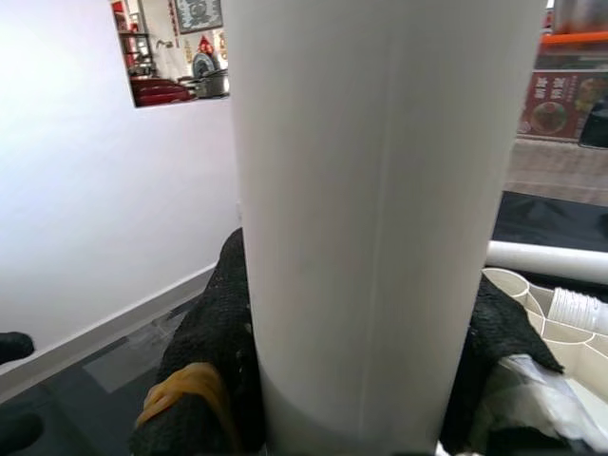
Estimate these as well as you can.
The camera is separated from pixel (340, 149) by 0.050 metres.
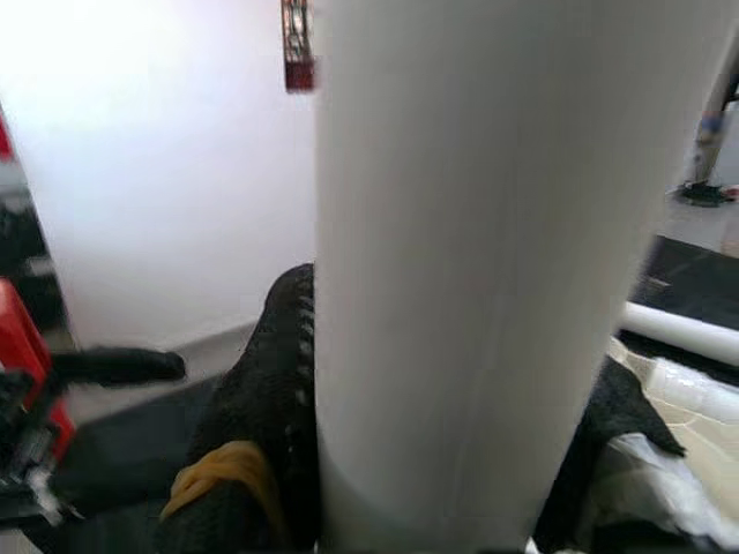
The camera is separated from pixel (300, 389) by 0.061 metres.
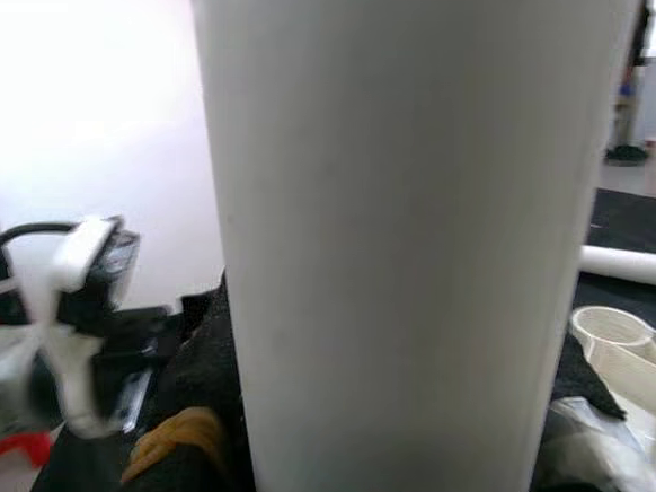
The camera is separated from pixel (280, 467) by 0.063 metres.
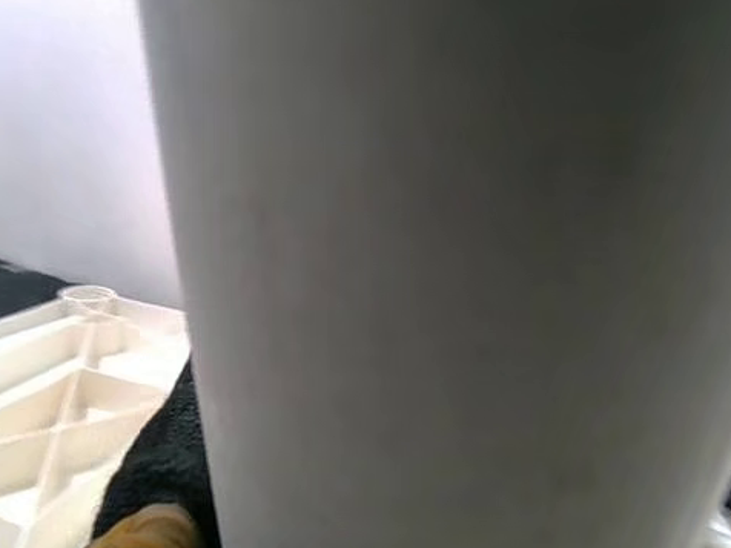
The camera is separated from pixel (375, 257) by 0.050 metres.
